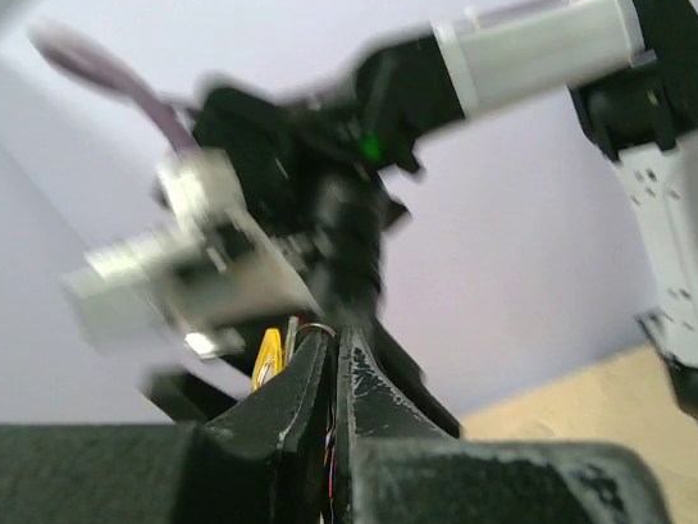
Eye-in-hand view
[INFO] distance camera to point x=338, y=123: 26.1 centimetres
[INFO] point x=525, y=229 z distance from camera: 71.9 centimetres
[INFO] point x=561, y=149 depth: 66.8 centimetres
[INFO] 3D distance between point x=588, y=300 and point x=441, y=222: 25.2 centimetres
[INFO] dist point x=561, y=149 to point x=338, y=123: 51.0 centimetres
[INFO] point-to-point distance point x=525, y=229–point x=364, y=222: 52.8 centimetres
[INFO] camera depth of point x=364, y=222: 25.5 centimetres
